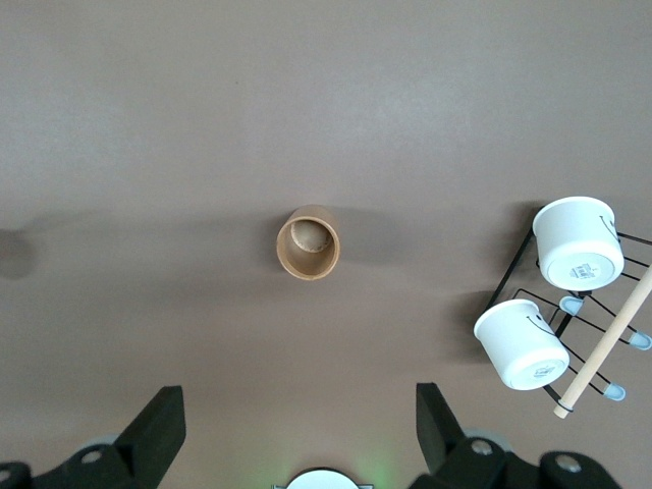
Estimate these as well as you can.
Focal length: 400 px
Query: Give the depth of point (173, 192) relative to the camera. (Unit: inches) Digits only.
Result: 23.6
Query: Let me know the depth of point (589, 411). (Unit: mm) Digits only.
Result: 675
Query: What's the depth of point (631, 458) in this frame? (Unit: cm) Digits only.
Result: 69.7
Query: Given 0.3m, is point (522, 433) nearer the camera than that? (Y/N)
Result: N
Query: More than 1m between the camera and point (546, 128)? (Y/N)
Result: N
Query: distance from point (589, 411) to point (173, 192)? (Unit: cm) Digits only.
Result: 78.3
